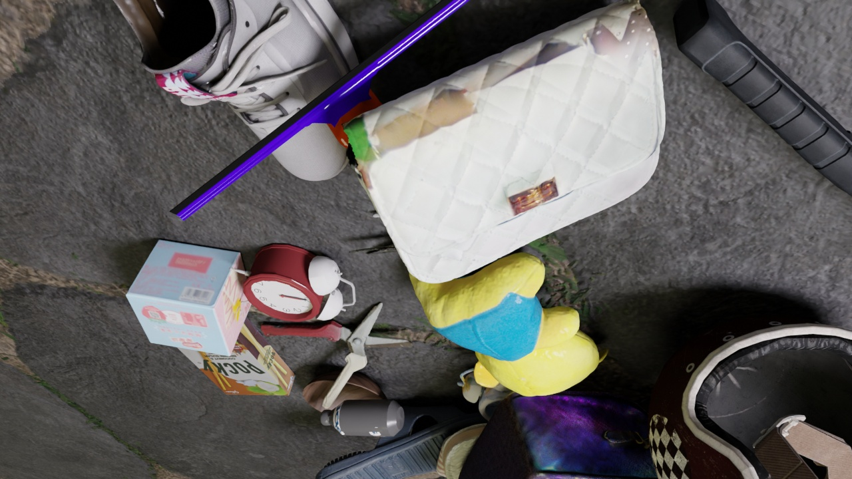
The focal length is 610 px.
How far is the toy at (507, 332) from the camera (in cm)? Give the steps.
Edges: (410, 274), (604, 357)
Physical size across the line of sight ≈ 21.3 cm
Size in pixels = √((604 − 410)² + (357 − 274)²) = 211 px
Distance = focal length × physical size / size in pixels = 610 × 21.3 / 211 = 61.6 cm
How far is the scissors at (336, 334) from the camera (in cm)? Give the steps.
Edges: (319, 406), (408, 343)
Physical size across the line of sight ≈ 13.3 cm
Size in pixels = √((408 − 319)² + (406 − 343)²) = 109 px
Distance = focal length × physical size / size in pixels = 610 × 13.3 / 109 = 74.4 cm
